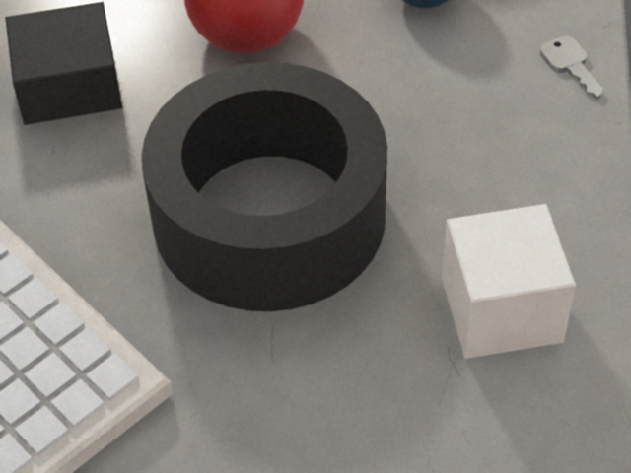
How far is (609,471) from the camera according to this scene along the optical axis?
1.957 ft

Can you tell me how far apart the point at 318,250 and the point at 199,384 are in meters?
0.079

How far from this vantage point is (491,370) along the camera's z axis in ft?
2.061

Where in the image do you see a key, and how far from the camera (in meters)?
[570, 62], 0.737 meters

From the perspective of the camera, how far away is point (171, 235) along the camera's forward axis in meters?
0.634

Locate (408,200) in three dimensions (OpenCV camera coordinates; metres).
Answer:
(0.045, -0.017, 0.688)

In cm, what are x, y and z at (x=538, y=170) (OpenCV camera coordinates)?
(11.0, -3.2, 69.8)

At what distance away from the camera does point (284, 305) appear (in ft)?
2.123

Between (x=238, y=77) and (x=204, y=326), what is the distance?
0.121 metres

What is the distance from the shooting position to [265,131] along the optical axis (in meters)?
0.692

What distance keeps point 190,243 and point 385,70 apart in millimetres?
173

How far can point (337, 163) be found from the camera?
2.233ft

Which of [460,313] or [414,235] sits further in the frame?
[414,235]

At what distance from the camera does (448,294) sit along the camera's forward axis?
648 mm

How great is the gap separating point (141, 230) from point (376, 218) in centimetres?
11.6

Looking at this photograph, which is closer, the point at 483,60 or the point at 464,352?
the point at 464,352

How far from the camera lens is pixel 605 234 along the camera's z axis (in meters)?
0.673

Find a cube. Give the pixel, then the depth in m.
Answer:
(507, 281), 0.602 m

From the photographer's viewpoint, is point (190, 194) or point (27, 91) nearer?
point (190, 194)
